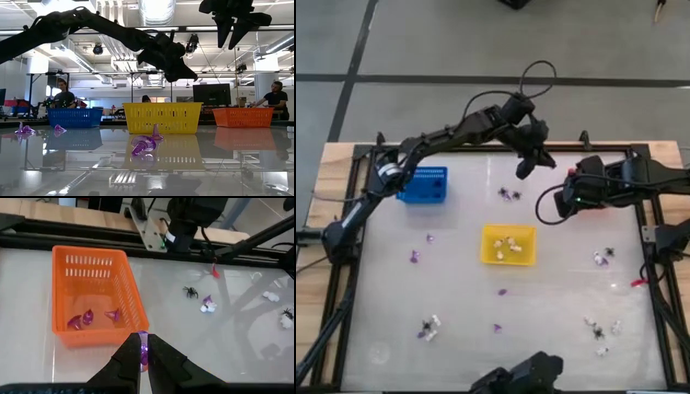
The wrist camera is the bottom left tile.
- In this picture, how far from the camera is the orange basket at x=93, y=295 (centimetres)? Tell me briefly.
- Depth: 31.8 centimetres.
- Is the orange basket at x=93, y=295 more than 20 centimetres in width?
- Nope
